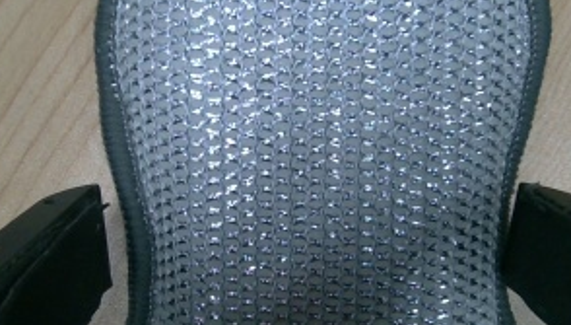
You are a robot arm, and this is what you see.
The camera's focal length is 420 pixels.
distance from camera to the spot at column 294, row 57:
8 centimetres
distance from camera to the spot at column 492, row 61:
8 centimetres
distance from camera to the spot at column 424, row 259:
8 centimetres
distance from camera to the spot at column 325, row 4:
8 centimetres
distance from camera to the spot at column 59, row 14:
10 centimetres
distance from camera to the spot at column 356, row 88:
8 centimetres
